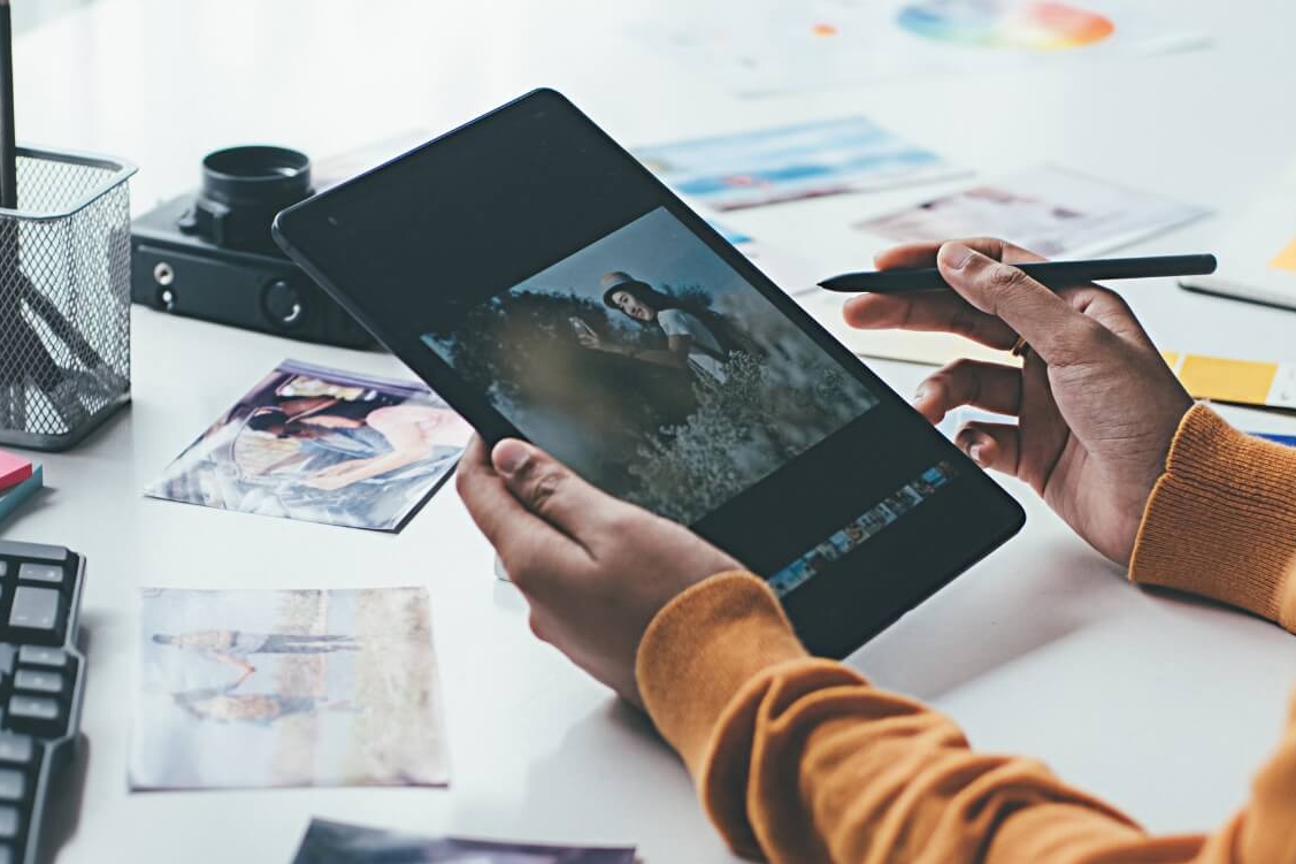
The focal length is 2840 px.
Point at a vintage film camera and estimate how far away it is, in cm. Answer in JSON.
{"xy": [238, 253], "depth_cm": 112.9}
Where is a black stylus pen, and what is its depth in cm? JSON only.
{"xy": [1035, 268], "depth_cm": 104.1}
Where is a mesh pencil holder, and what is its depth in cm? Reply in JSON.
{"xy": [22, 304], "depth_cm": 102.5}
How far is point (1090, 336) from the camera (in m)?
1.007
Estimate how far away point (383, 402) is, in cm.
108.4
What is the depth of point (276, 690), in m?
0.890
